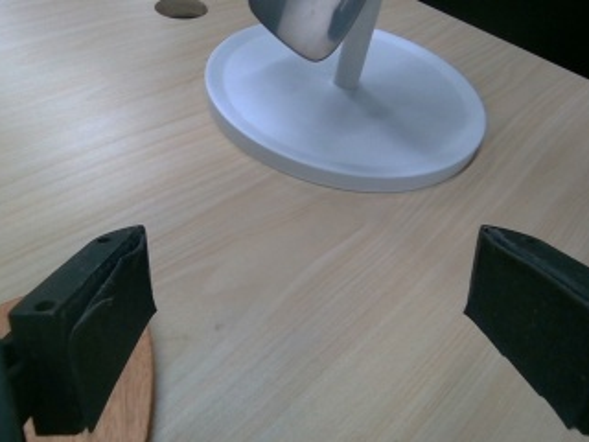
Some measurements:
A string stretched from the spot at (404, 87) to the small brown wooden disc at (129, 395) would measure 27.5cm.
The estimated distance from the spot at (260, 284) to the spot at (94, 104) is 17.6cm.
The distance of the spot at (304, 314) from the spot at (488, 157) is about 18.6cm.
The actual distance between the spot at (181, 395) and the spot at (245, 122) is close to 16.5cm.
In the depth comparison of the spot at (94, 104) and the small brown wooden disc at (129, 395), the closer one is the small brown wooden disc at (129, 395).
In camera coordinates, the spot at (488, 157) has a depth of 28.5cm.
